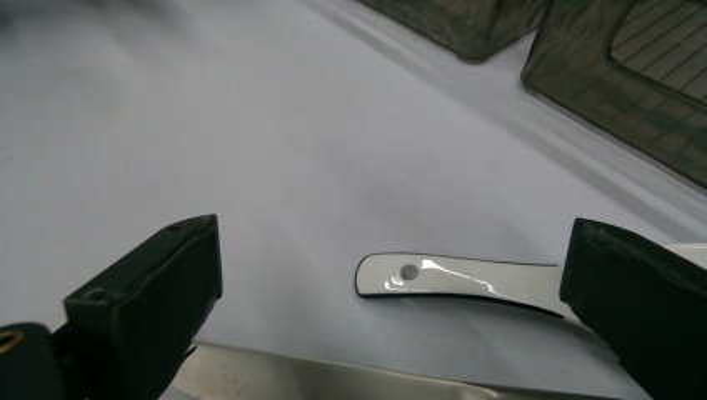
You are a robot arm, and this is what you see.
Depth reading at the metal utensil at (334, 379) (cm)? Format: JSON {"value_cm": 10.9}
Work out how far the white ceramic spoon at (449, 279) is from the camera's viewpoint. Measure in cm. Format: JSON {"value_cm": 12.1}
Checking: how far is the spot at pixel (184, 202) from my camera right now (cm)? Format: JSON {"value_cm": 16.1}
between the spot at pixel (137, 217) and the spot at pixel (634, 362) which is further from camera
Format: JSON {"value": "spot at pixel (137, 217)"}
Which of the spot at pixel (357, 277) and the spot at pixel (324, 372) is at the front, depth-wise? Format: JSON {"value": "spot at pixel (324, 372)"}
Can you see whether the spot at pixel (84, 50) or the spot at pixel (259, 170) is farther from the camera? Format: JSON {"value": "spot at pixel (84, 50)"}
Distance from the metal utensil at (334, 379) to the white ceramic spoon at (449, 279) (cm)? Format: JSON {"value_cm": 4.8}
